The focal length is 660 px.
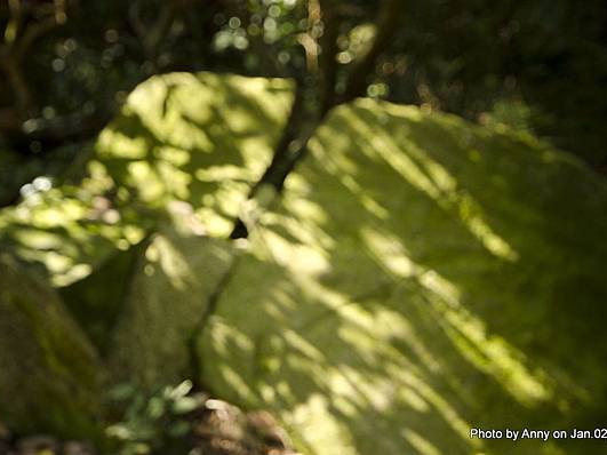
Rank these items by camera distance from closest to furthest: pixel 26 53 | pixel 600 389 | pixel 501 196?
pixel 600 389 → pixel 501 196 → pixel 26 53

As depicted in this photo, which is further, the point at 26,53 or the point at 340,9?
the point at 26,53

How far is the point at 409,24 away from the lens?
5.58 metres

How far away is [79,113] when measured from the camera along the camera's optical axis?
757cm

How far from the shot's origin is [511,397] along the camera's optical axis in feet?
11.0

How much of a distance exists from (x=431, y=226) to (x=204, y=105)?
2.28 m

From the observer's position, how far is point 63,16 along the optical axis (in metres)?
6.43

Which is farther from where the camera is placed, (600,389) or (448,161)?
(448,161)

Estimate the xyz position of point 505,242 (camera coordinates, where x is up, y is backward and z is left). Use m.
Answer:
(-0.09, -3.80, -1.17)

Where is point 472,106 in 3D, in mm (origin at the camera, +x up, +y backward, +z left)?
(1133, -6187, -1590)

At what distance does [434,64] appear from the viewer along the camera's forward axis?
611cm

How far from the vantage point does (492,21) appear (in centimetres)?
481

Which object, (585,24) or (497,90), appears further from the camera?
(497,90)

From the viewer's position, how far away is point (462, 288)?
3.67 metres

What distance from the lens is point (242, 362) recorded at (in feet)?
12.3

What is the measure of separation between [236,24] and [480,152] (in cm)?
367

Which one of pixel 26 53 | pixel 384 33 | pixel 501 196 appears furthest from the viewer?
pixel 26 53

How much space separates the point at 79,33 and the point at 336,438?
563 centimetres

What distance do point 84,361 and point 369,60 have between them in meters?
3.10

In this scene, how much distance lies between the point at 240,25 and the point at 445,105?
224 centimetres

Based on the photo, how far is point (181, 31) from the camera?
7319 mm

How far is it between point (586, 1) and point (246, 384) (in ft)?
10.3

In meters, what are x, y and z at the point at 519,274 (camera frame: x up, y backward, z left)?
(-0.27, -3.68, -1.21)
